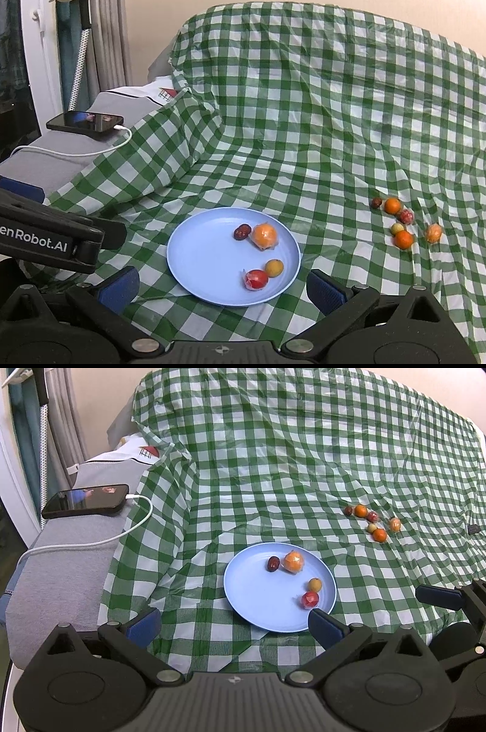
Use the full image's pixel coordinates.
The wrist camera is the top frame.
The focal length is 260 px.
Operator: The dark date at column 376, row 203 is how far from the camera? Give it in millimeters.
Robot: 488 millimeters.
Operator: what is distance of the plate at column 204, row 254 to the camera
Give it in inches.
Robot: 16 inches.
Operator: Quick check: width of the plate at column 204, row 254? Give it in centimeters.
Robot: 20 centimeters.
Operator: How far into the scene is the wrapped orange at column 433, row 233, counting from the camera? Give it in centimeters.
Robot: 40 centimeters.
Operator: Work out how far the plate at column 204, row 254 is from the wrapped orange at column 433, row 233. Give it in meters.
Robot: 0.45 meters.
